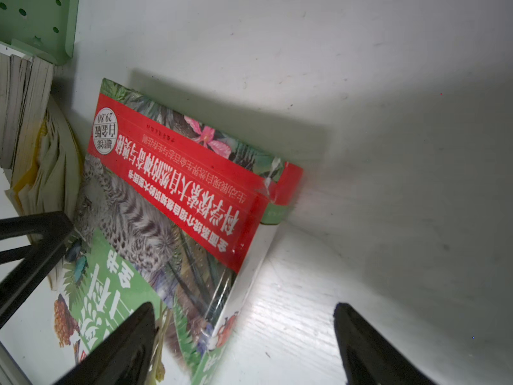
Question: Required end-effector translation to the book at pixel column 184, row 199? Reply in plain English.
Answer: You'd move 1.4 inches to the left, 1.0 inches up and 2.1 inches forward.

